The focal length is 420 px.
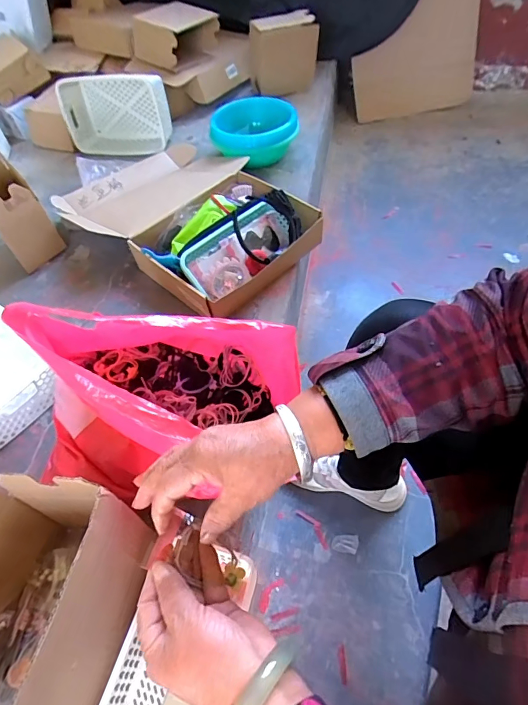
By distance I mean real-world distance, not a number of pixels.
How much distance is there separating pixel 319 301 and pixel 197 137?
711mm

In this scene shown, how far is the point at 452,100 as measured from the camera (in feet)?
5.37

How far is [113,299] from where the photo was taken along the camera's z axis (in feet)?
2.97

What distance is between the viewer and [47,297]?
3.074 ft

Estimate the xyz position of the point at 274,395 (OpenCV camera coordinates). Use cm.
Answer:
(1.5, 6.3, 61.5)

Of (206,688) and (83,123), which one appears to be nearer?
(206,688)

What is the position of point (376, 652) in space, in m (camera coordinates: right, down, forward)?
(0.174, 0.464, 0.650)

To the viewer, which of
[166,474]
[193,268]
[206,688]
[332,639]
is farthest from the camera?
[193,268]

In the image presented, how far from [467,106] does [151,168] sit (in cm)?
127.8

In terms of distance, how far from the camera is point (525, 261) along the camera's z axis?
1.12 m

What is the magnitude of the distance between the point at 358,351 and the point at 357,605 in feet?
1.77

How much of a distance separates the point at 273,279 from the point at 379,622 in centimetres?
63.9

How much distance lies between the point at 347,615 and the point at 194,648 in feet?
1.66

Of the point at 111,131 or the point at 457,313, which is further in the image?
the point at 111,131

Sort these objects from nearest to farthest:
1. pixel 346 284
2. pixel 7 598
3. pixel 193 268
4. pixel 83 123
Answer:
pixel 7 598
pixel 193 268
pixel 346 284
pixel 83 123

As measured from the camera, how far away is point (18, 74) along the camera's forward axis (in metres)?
1.37

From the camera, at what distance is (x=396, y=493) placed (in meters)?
0.75

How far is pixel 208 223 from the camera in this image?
920mm

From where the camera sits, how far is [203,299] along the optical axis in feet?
2.56

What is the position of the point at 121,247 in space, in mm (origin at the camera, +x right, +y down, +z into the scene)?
(-340, -251, 1004)

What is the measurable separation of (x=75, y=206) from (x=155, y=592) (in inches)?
42.21

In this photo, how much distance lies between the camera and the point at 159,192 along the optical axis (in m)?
1.02

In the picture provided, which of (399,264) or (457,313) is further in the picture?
(399,264)
